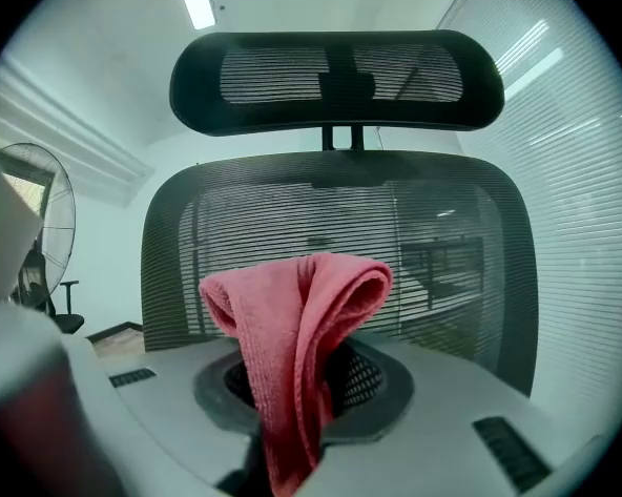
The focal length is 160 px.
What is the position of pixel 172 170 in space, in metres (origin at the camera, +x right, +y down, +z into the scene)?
(-1.595, -0.912, 1.371)

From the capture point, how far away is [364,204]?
0.547 ft

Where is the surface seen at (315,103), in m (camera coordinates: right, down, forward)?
(0.006, -0.155, 0.135)

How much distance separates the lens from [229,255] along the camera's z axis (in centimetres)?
15.7

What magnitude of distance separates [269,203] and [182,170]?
0.15 m

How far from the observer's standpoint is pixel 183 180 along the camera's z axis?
175 millimetres

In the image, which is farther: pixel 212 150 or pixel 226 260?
pixel 212 150

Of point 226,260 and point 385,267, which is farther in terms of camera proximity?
point 226,260

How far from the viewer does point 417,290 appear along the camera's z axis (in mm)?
144

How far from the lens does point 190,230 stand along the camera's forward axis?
0.16 metres

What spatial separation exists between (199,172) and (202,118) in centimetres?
8.2

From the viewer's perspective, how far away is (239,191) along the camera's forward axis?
0.18 meters

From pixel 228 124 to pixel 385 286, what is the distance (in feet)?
0.67

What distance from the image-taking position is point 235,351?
0.06 meters

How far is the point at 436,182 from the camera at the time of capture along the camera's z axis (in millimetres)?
165

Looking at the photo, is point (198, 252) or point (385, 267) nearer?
point (385, 267)

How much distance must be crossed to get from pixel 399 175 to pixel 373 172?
3.4cm

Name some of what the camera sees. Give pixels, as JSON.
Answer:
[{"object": "folded pink cloth", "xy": [304, 337]}]
